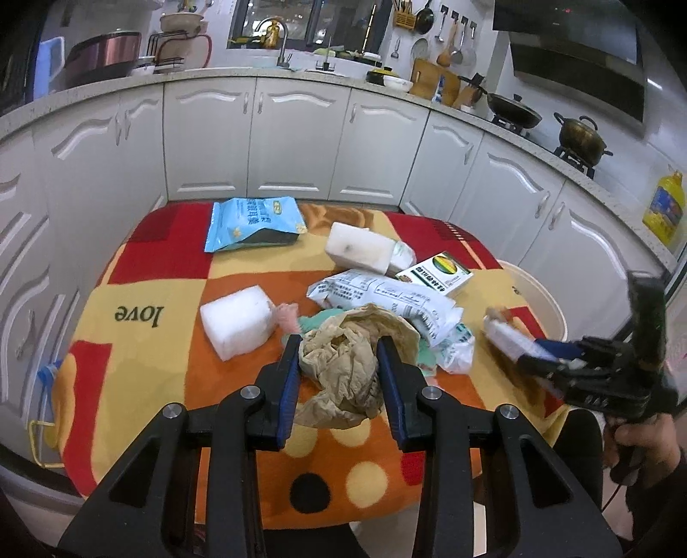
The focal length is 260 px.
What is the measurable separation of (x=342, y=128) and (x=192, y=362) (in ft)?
4.270

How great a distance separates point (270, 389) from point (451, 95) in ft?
6.197

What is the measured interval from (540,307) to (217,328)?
68.6 cm

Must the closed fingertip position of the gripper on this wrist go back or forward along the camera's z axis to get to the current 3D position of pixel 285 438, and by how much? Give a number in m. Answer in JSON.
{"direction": "back", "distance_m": 0.062}

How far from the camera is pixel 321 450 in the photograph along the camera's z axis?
0.504ft

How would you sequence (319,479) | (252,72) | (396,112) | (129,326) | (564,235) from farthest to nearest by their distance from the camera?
1. (396,112)
2. (252,72)
3. (564,235)
4. (129,326)
5. (319,479)

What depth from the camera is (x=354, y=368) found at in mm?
103

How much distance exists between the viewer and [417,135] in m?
1.275

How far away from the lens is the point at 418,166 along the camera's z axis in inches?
53.39

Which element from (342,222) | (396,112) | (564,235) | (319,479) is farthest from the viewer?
(396,112)

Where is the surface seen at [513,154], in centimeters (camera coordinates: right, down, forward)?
(65.3, -47.7, 75.3)

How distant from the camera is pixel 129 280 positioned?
0.730 ft

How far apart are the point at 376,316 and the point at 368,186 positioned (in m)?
1.462

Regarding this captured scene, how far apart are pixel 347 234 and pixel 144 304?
0.685ft

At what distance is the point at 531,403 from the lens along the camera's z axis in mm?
203

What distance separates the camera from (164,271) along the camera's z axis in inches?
9.62

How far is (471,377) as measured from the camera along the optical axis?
0.222 m

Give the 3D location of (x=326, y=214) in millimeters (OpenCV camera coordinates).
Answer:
(-21, -101, 393)

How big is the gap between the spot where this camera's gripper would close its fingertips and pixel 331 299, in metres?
0.081

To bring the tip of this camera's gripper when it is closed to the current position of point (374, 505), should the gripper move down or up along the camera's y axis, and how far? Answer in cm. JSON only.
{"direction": "down", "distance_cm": 11.8}

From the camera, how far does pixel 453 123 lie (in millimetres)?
1030

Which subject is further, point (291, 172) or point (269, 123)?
point (291, 172)

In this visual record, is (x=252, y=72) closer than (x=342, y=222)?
No

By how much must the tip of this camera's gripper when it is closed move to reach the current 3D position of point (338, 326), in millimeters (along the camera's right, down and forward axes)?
(-1, -15, -16)

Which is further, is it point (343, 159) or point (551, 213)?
point (343, 159)

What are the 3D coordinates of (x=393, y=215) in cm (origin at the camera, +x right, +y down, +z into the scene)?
(9.0, -11.2, 43.5)

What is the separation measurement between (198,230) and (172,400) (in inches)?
8.96
